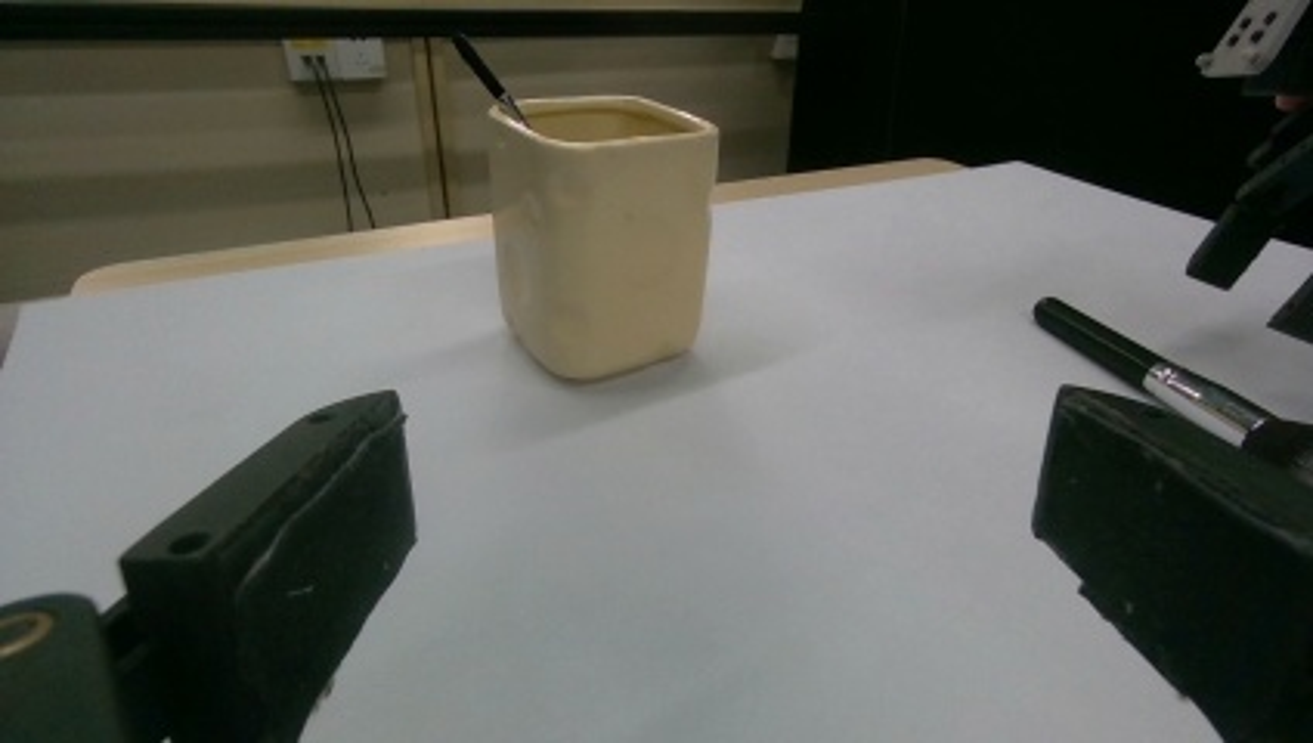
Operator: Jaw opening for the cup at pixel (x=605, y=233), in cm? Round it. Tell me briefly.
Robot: Side to side, the width of the cup at pixel (x=605, y=233) is about 9 cm.
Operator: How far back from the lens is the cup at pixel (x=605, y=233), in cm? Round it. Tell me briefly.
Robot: In this image, the depth of the cup at pixel (x=605, y=233) is roughly 26 cm.
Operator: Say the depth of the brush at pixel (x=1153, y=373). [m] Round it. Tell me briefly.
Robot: The brush at pixel (x=1153, y=373) lies at roughly 0.32 m from the camera.
